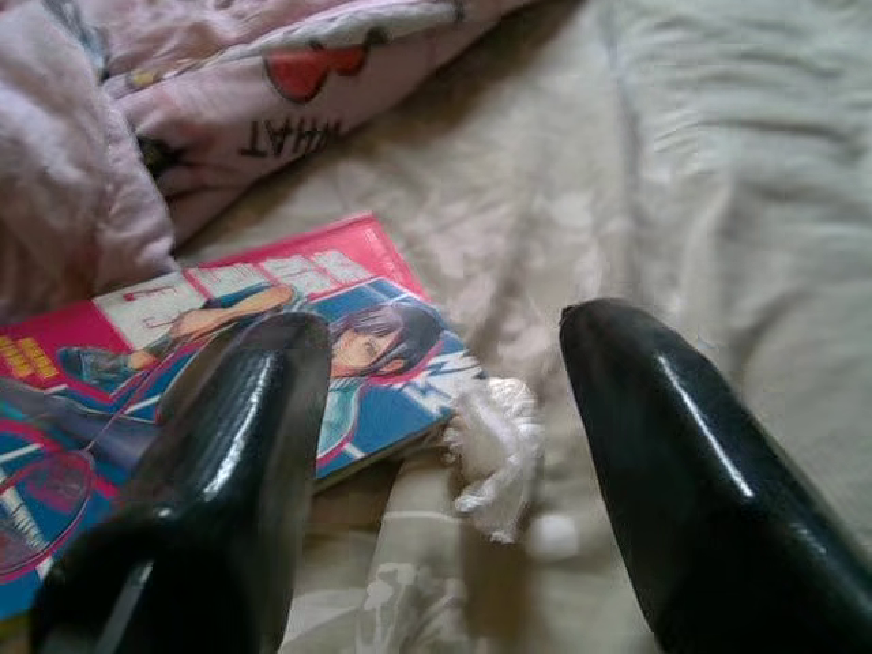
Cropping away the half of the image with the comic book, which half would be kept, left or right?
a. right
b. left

a. right

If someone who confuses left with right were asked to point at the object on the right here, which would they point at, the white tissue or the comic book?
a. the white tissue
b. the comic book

b. the comic book

